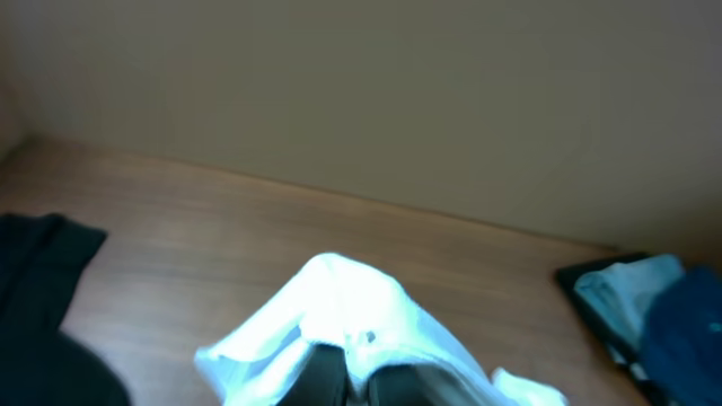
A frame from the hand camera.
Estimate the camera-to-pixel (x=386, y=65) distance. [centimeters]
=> 52.1 cm
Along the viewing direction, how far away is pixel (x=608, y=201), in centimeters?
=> 69.6 cm
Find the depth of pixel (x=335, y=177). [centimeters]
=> 73.2 cm
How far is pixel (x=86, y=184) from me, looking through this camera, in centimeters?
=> 68.8 cm
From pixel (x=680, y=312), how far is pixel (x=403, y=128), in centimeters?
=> 57.3 cm
